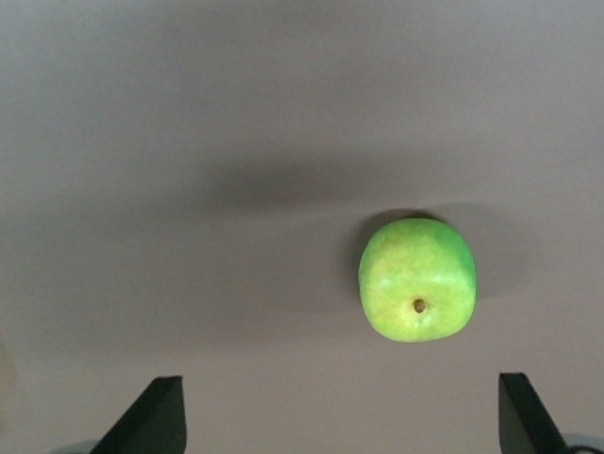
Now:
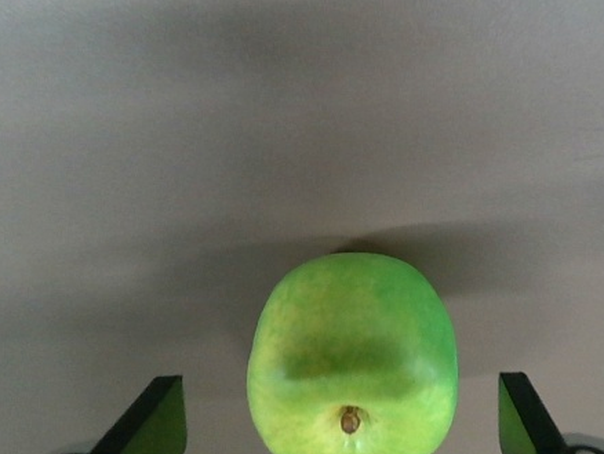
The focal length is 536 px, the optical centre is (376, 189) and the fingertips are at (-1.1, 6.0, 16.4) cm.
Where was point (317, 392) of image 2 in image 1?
[404, 287]
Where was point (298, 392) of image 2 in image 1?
[394, 287]
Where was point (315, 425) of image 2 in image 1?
[401, 307]
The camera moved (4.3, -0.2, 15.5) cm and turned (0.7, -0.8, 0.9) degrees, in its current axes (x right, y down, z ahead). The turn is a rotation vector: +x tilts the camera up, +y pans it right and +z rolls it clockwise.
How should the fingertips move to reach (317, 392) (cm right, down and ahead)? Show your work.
Same point in image 1: (404, 287)
Lens distortion: small
Without the rotation = (404, 287) rotated by (-0.7, 0.8, -0.9) degrees = (413, 293)
Shift in y = 293 - 392 = -99 px
Pixels from centre = 293 - 189 = 104 px
Depth = (focal length × move down - pixels from centre × move ahead) / shift = (536 × (-0.2) - 104 × 15.5) / (-99) = (-107.2 - 1612) / (-99) = -1719.2 / (-99) = 17.4 cm
Right of the camera = (x - centre x) × depth / focal length = (317 - 376) × 17.4 / 536 = -1.9 cm
Down from the camera = (y - centre y) × depth / focal length = (392 - 189) × 17.4 / 536 = 6.6 cm
Offset = (right, down, depth) - fingertips = (-1.9, 6.6, 17.4) - (-1.1, 6.0, 16.4) = (-0.8, 0.6, 1.0) cm
Between the fingers? maybe
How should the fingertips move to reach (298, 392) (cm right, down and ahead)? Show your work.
Same point in image 1: (394, 287)
Lens distortion: small
Without the rotation = (394, 287) rotated by (-0.7, 0.8, -0.9) degrees = (403, 293)
Shift in x = 403 - 298 = 105 px
Pixels from centre = 403 - 376 = 27 px
Depth = (focal length × move right - pixels from centre × move ahead) / shift = (536 × 4.3 - 27 × 15.5) / 105 = (2304.8 - 418.5) / 105 = 1886.3 / 105 = 18.0 cm
Right of the camera = (x - centre x) × depth / focal length = (298 - 376) × 18.0 / 536 = -2.6 cm
Down from the camera = (y - centre y) × depth / focal length = (392 - 189) × 18.0 / 536 = 6.8 cm
Offset = (right, down, depth) - fingertips = (-2.6, 6.8, 18.0) - (-1.1, 6.0, 16.4) = (-1.5, 0.8, 1.6) cm
Between the fingers? maybe
